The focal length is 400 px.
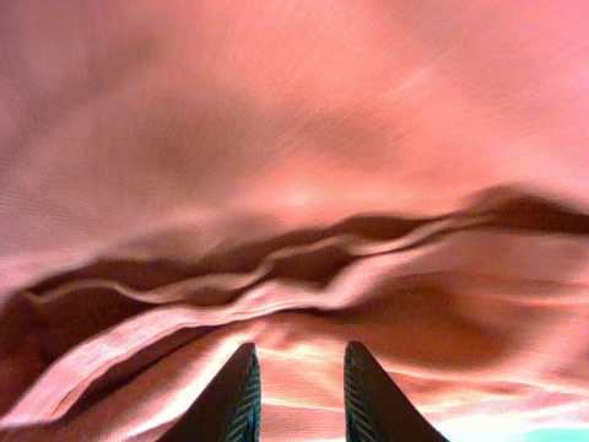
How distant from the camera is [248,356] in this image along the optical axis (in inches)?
3.42

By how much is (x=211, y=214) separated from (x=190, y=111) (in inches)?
0.99

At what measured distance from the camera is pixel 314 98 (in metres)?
0.080

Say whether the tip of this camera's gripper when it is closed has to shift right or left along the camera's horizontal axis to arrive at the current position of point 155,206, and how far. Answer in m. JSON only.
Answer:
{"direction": "left", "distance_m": 0.034}

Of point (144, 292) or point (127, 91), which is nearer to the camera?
point (127, 91)

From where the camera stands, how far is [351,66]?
7.6cm

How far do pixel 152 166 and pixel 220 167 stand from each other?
0.014 meters

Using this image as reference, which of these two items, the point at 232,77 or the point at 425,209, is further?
the point at 425,209

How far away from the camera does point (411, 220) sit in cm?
10.0

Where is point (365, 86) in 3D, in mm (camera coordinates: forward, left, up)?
(79, -14, 27)

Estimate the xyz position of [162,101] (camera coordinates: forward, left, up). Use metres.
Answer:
(0.077, 0.025, 0.023)

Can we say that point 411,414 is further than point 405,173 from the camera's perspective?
No

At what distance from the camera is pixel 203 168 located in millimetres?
87

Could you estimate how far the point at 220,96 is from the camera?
0.255 feet

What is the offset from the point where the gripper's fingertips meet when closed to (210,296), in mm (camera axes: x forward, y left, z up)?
(7, 23, 15)

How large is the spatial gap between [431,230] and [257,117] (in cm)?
5.3

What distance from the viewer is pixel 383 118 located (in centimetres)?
8.4

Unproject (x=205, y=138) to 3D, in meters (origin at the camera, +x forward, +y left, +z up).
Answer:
(0.083, 0.018, 0.017)

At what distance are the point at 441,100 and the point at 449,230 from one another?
36mm

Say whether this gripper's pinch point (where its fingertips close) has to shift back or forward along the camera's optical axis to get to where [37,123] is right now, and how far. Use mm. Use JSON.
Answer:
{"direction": "back", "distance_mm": 19}

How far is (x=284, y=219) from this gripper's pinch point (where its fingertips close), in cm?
3.5

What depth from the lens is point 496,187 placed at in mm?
97

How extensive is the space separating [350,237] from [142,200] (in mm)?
50

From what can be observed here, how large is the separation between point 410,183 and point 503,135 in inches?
0.91

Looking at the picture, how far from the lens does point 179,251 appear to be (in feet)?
0.324
